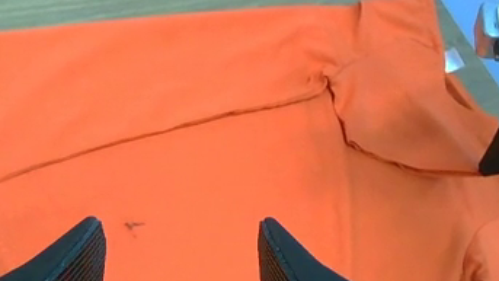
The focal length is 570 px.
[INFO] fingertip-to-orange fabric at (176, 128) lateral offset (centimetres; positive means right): -1.3
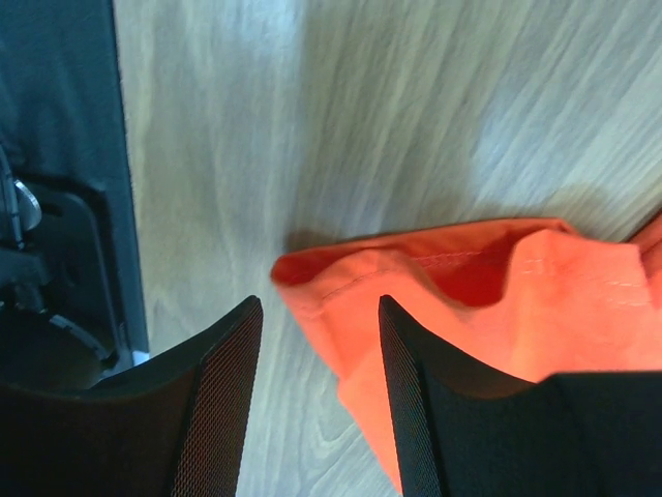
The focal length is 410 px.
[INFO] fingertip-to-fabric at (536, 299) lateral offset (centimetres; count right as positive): 7.9
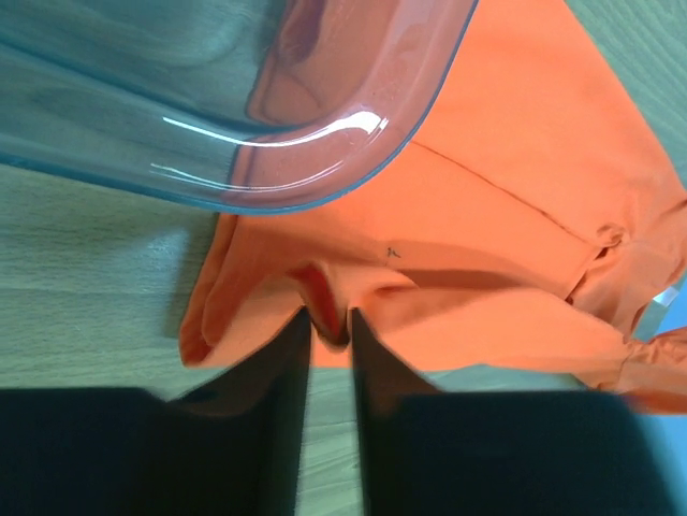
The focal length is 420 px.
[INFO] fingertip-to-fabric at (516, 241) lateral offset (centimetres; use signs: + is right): 13.1
